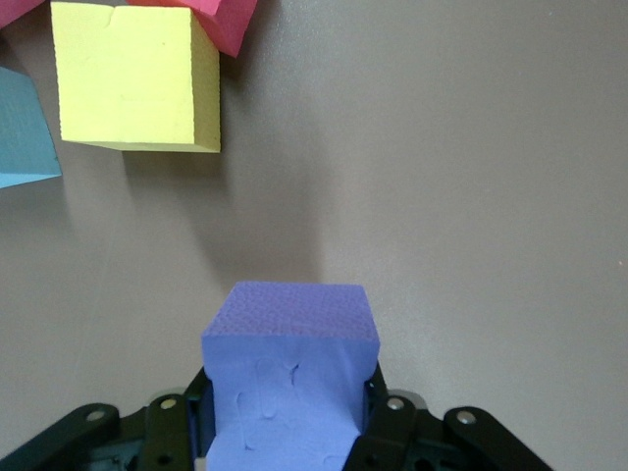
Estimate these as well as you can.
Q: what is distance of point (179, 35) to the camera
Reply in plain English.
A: Point (179, 35) has a depth from the camera of 172 mm.
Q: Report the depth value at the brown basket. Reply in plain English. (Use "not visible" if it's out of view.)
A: not visible
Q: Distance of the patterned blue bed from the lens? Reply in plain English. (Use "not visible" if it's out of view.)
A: not visible
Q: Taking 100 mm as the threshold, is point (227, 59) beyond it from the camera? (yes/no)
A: yes
